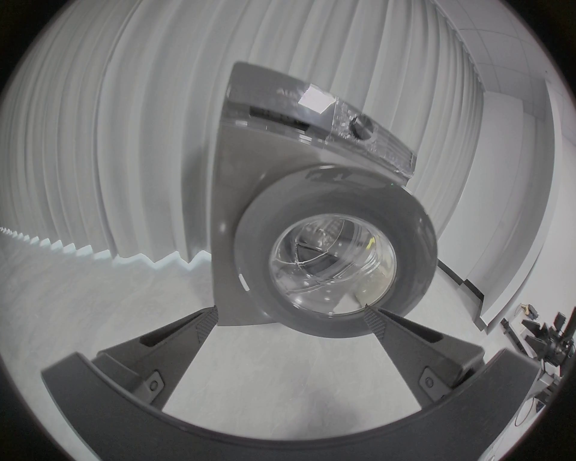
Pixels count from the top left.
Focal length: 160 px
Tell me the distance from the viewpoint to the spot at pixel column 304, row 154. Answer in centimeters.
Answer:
30.6 cm
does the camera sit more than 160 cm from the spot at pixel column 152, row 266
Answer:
no
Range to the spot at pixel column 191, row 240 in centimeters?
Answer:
76.7 cm
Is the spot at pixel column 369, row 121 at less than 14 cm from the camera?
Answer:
no
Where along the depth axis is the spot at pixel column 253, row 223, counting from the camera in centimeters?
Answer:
32.7 cm
